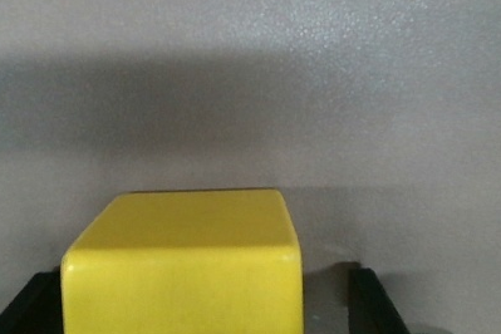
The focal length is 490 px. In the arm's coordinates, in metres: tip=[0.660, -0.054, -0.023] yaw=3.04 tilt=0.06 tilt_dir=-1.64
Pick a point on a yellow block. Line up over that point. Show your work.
Yellow block: pixel (182, 294)
Spot straight below the gripper: (206, 279)
Offset right in the picture: about 0.000 m
Offset up in the picture: about 0.023 m (measured in the arm's xy plane; from this camera angle, the point appears below the landing spot)
Picture right, in the arm's axes = (cos(yaw), sin(yaw)) = (cos(3.04), sin(3.04)) = (-0.995, 0.101)
Picture up, in the arm's axes = (-sin(yaw), cos(yaw)) = (-0.101, -0.995)
Move = offset right * picture right + offset up * picture up = 0.000 * (-0.995, 0.101) + 0.023 * (-0.101, -0.995) = (-0.002, -0.023) m
Goal = tip + move = (0.660, -0.054) + (-0.002, -0.023) = (0.658, -0.077) m
Distance to move = sqrt((-0.002)^2 + (-0.023)^2) = 0.023 m
Lined up before the move (within 0.02 m)? 0.023 >= 0.02, so no
